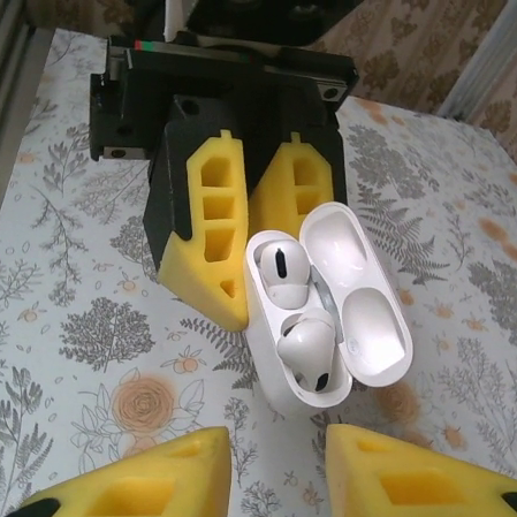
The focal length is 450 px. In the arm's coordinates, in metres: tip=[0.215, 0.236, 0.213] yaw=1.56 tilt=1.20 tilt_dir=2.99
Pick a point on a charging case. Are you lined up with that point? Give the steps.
Charging case: pixel (328, 302)
Spot straight below the gripper: below the picture
Offset right in the picture ≈ 0.021 m
Offset up in the picture ≈ 0.052 m
Picture right, in the arm's axes = (cos(yaw), sin(yaw)) = (cos(1.56), sin(1.56)) = (0.011, 1.000)
Picture up, in the arm's axes = (-sin(yaw), cos(yaw)) = (-1.000, 0.011)
Move = offset right × picture right + offset up × picture up = 0.021 × (0.011, 1.000) + 0.052 × (-1.000, 0.011) = (-0.052, 0.022) m
Goal = tip + move = (0.215, 0.236) + (-0.052, 0.022) = (0.163, 0.258) m
Distance to move = √((-0.052)² + 0.022²) = 0.056 m
Lined up (within 0.02 m)? 0.056 ≥ 0.02, so no
